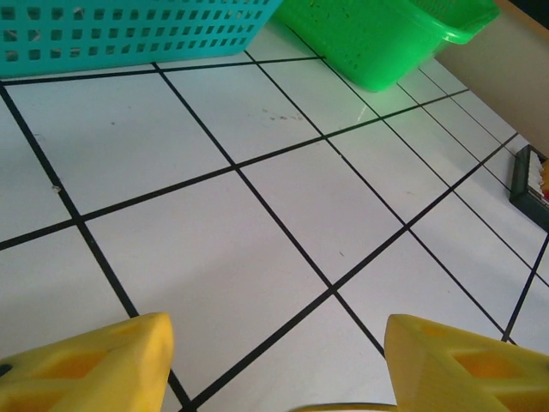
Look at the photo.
Query: Would the fingertips move past the green basket at (374, 40) with the gripper advancing 20 inches?
Result: yes
Query: is the claw on the right of the green basket at (374, 40)?
Result: no
Query: Determine whether the teal basket at (54, 36) must be displaced right or left in the image frame to align with the gripper.
Result: right
Query: which direction in depth does the green basket at (374, 40) travel to get to the teal basket at (54, 36): farther from the camera or closer to it?
Result: closer
